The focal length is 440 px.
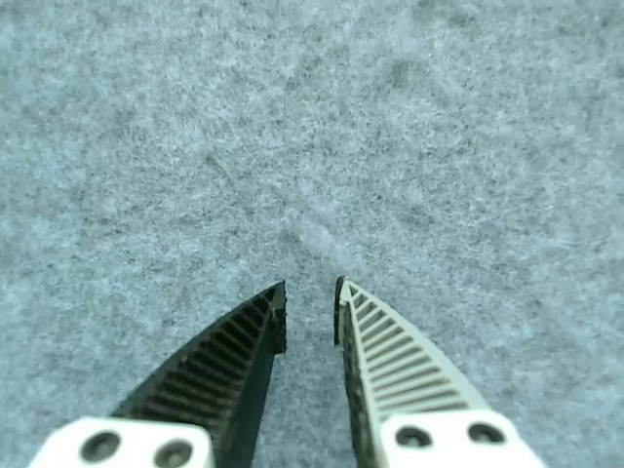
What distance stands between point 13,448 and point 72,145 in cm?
9.3

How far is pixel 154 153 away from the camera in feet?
0.443

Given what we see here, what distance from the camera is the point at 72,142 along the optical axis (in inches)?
5.36

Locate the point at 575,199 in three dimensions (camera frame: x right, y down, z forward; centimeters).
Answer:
(7.7, -1.0, 12.9)

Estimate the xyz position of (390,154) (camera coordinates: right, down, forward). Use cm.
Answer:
(2.3, -2.4, 13.2)

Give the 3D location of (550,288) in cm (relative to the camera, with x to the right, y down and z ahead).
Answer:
(6.9, 1.5, 12.8)

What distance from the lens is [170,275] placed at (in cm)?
13.4

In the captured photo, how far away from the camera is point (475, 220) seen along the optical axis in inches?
5.12

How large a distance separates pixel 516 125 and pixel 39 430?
0.553ft

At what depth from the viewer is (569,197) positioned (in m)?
0.129

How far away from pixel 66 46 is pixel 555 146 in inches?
5.98

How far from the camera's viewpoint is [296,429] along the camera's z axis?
128 mm

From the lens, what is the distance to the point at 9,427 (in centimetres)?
13.2

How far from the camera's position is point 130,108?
0.136m

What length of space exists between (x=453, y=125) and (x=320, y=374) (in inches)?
3.30

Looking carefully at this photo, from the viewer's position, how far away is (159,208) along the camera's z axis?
134 mm

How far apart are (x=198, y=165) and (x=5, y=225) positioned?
6.3 centimetres

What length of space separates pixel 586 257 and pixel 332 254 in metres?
0.073
